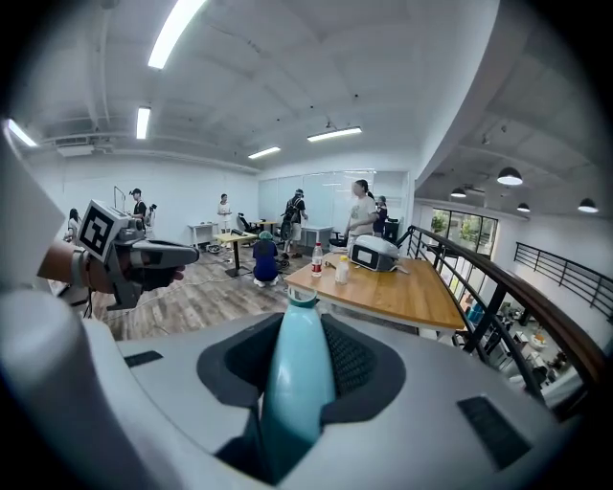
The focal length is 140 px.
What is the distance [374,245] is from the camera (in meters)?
1.00

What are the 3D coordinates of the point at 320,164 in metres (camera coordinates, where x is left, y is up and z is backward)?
(-0.468, 2.417, -4.061)

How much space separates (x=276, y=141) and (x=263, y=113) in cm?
128.3

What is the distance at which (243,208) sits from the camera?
5.32m

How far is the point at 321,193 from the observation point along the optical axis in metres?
4.25

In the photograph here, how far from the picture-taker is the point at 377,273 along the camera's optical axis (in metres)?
0.98

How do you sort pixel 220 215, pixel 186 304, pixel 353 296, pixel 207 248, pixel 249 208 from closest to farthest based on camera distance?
pixel 353 296 < pixel 186 304 < pixel 207 248 < pixel 220 215 < pixel 249 208

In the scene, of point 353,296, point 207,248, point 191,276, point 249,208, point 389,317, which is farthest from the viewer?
point 249,208

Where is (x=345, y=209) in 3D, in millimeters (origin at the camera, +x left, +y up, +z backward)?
(-1139, 976, -3948)

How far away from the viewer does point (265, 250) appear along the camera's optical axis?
2.09 metres

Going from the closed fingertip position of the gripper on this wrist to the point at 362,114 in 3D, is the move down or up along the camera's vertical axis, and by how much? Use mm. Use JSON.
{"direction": "up", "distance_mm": 3040}

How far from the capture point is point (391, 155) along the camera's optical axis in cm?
299.1

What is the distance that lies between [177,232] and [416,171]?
6686 millimetres

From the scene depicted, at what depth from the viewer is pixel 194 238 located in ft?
12.21

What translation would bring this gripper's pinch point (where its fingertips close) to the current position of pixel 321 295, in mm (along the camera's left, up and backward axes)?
(-99, -237, -676)

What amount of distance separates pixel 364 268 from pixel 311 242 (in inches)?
140.24

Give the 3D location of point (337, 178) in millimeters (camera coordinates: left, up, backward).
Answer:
(-940, 1878, -3910)

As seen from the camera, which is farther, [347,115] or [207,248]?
[207,248]

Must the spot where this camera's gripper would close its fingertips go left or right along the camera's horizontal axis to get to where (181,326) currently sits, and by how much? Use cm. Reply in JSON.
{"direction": "left", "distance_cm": 133.6}

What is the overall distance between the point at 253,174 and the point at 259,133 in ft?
6.18

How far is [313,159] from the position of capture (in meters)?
4.13

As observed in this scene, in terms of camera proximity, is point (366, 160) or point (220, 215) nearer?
point (366, 160)

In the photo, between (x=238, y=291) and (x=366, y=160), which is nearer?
(x=238, y=291)

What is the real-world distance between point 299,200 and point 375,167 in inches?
86.64

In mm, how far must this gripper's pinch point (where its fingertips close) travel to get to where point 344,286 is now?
779

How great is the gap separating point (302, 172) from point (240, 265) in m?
3.41

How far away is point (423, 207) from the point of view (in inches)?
195.79
